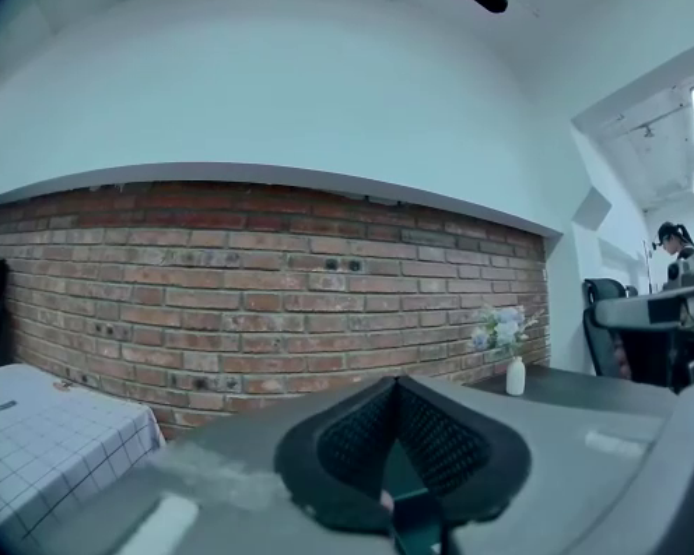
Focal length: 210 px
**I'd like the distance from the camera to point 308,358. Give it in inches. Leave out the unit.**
23.2

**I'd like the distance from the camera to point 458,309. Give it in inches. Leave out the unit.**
27.2

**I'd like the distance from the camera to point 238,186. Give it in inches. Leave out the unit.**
23.7

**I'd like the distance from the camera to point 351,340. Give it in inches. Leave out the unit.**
24.2

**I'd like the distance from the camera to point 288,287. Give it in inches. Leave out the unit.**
23.7

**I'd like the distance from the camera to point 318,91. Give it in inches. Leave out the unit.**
21.1

